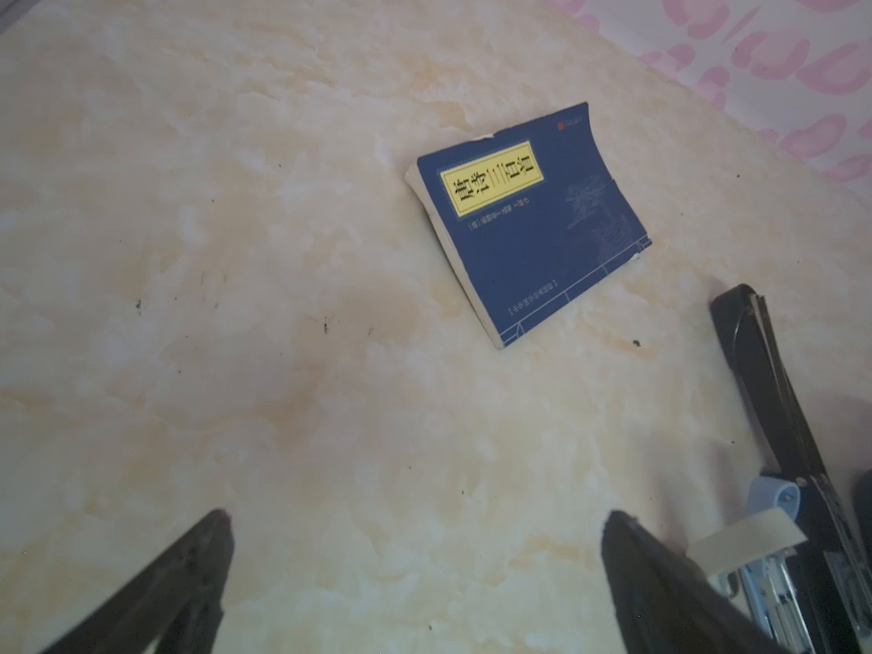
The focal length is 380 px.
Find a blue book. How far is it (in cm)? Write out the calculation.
Pixel: (534, 221)
Opposite edges: (492, 134), (577, 295)
Apparent span = √((577 - 492)² + (295 - 134)²) = 182 px
Actual span ≈ 12.8 cm
Depth = focal length × actual span / apparent span = 380 × 12.8 / 182 = 26.7 cm
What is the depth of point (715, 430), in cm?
29.0
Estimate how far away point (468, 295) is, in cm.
25.5
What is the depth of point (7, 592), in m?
0.15
